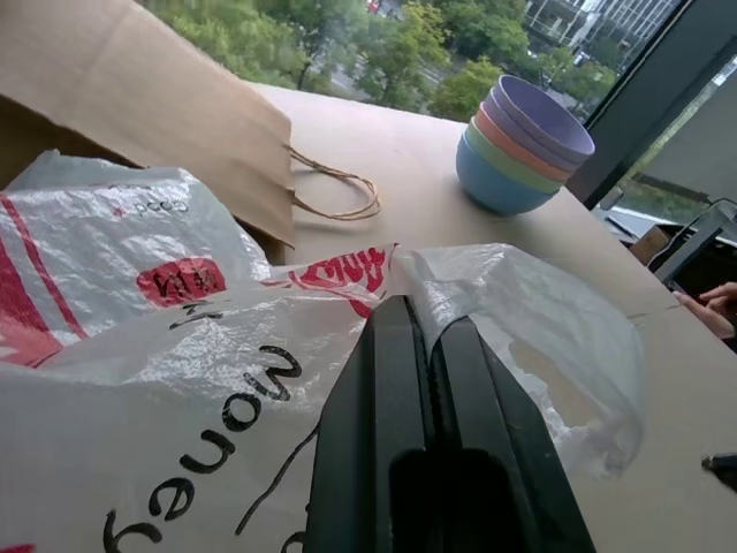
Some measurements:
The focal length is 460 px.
**quick check: the surface at [686, 330] or the surface at [44, 255] closer to cam?**
surface at [44, 255]

**quick check: the surface at [392, 349] or the surface at [255, 198] closer to cam?**
surface at [392, 349]

**quick check: the surface at [235, 324] or the surface at [15, 312] closer to cam?**
surface at [235, 324]

**The surface at [392, 349] from the surface at [235, 324], distance? In centimetres, please. Round it. Just the number.**
6

**From the surface at [44, 255], how far is the surface at [29, 100]? In centimetres, please. Round it. Just the number.**
8

**In this picture, how far from the camera is the surface at [29, 100]? In centimetres, please. Round it. Just the number.**
19

